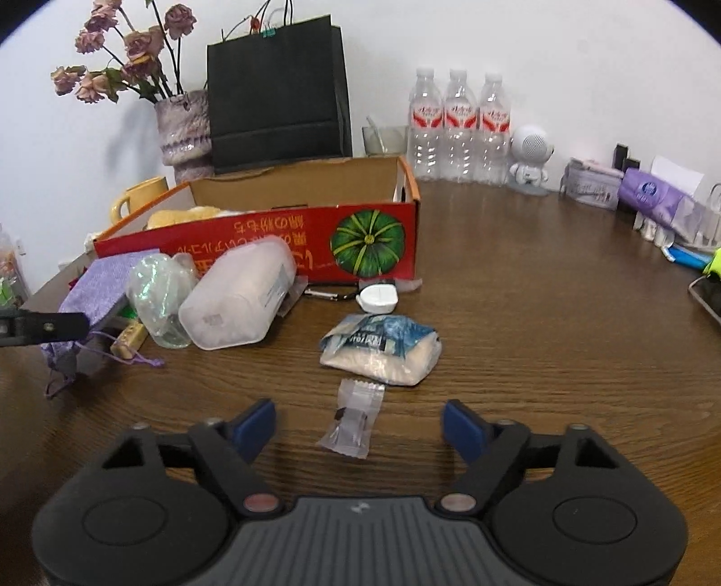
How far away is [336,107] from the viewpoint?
1.531 ft

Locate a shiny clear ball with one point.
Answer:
(157, 292)

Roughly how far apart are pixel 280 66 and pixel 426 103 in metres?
0.266

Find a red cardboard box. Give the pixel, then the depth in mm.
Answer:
[315,239], 259 mm

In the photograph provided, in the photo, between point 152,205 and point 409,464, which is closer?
point 409,464

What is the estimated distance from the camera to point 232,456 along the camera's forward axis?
72mm

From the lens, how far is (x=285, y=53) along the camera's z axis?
42.1 centimetres

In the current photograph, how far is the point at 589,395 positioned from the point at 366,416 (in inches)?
5.48

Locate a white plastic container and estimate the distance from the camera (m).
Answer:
[239,301], 0.197 m

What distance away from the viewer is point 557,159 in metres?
0.546

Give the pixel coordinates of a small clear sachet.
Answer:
(353, 420)

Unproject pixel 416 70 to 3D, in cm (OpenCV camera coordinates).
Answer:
(9.9, -46.0, 47.5)

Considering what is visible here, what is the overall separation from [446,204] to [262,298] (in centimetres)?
35.5

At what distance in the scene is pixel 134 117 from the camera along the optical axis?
59.8 centimetres

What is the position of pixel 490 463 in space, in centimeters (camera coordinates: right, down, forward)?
(3.0, 3.3, 7.0)

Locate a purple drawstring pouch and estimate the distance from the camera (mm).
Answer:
(96, 281), 232 mm

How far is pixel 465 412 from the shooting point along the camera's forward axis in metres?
0.116

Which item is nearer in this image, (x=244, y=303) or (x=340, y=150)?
(x=244, y=303)

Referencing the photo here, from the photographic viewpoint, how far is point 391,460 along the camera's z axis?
0.153 m

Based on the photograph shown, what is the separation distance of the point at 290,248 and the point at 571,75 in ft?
2.163

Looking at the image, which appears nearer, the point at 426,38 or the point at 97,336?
the point at 97,336

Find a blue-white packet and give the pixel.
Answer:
[384,349]

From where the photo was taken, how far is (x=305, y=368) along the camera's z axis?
20.6 cm
